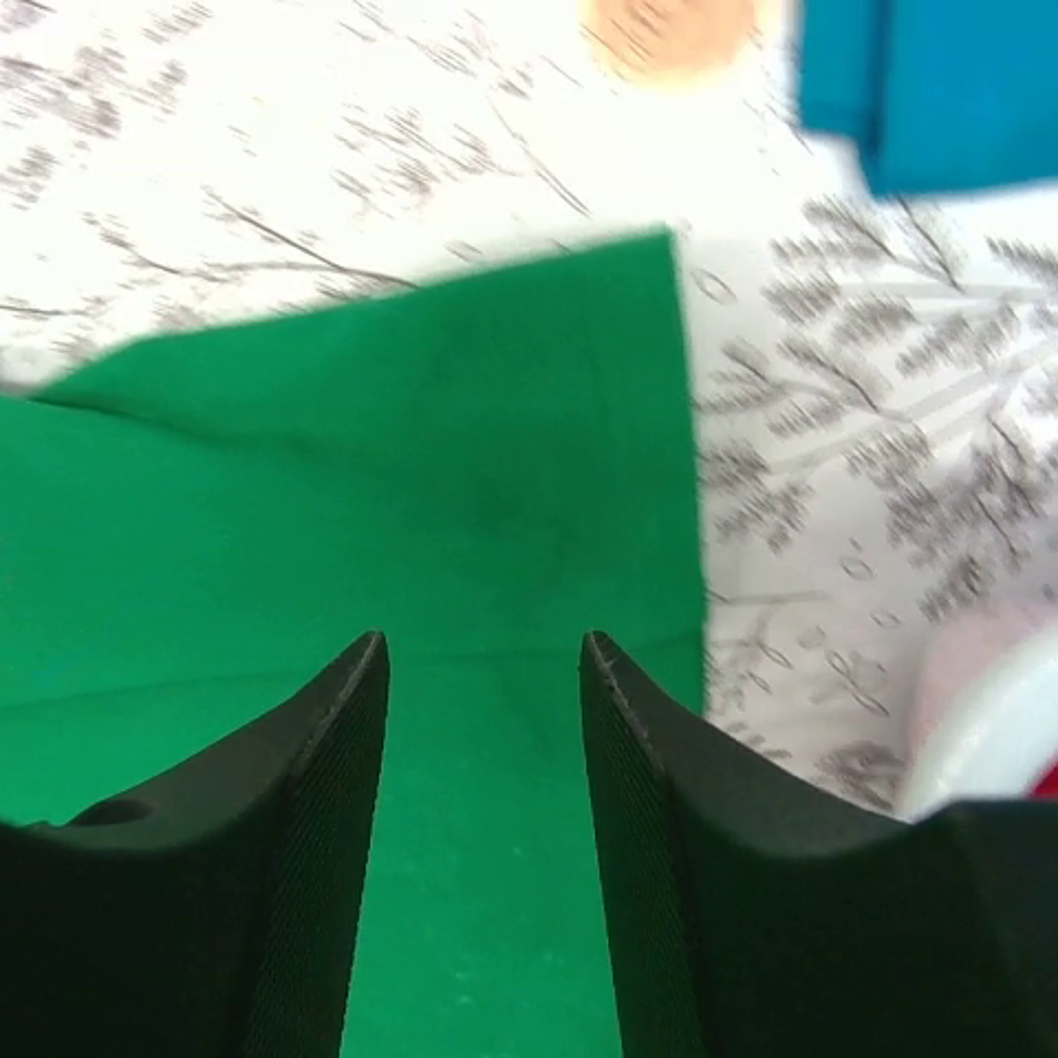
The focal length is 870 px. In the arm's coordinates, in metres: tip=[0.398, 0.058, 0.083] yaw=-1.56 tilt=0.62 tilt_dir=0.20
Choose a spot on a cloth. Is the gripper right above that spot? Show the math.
Cloth: at (977, 93)
Where the gripper would land: (523, 543)
Offset right in the picture: about 0.086 m
Offset up in the picture: about 0.096 m
Picture right, in the arm's axes = (cos(yaw), sin(yaw)) = (cos(-1.56), sin(-1.56)) = (0.011, -1.000)
Picture up, in the arm's axes = (-sin(yaw), cos(yaw)) = (1.000, 0.011)
Move = offset right * picture right + offset up * picture up = 0.086 * (0.011, -1.000) + 0.096 * (1.000, 0.011) = (0.097, -0.085) m
New position = tip + move = (0.398, 0.058) + (0.097, -0.085) = (0.495, -0.027) m
Distance to move = sqrt(0.097^2 + (-0.085)^2) = 0.129 m
Lined up (within 0.02 m)? 0.129 >= 0.02, so no
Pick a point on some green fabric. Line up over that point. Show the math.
Green fabric: at (60, 585)
Where the gripper would land: (523, 543)
Offset right in the picture: about -0.128 m
Offset up in the picture: about -0.018 m
Picture right, in the arm's axes = (cos(yaw), sin(yaw)) = (cos(-1.56), sin(-1.56)) = (0.011, -1.000)
Picture up, in the arm's axes = (-sin(yaw), cos(yaw)) = (1.000, 0.011)
Move = offset right * picture right + offset up * picture up = -0.128 * (0.011, -1.000) + (-0.018) * (1.000, 0.011) = (-0.019, 0.128) m
New position = tip + move = (0.398, 0.058) + (-0.019, 0.128) = (0.379, 0.186) m
Distance to move = sqrt((-0.019)^2 + 0.128^2) = 0.129 m
Lined up to begin with (within 0.02 m)? 0.129 >= 0.02, so no
